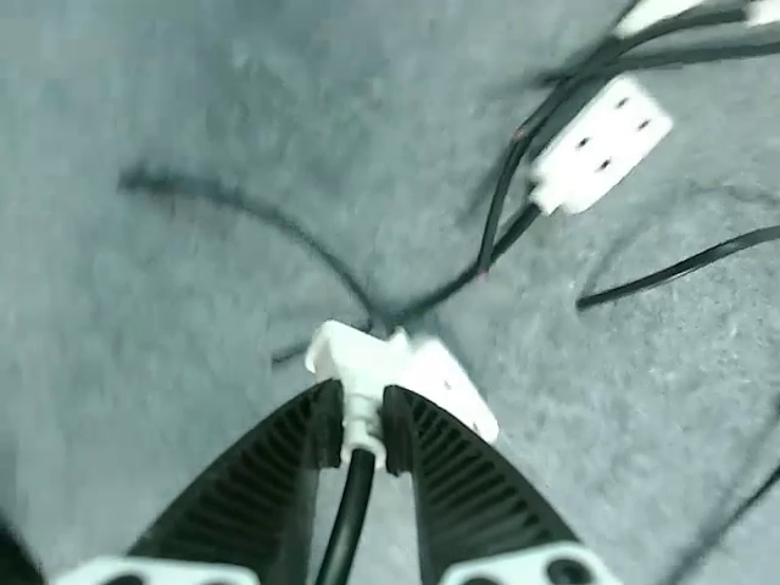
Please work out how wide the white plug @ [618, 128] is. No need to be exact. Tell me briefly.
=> Close to 1 in.
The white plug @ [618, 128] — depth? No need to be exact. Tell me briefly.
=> Maybe 8 in.
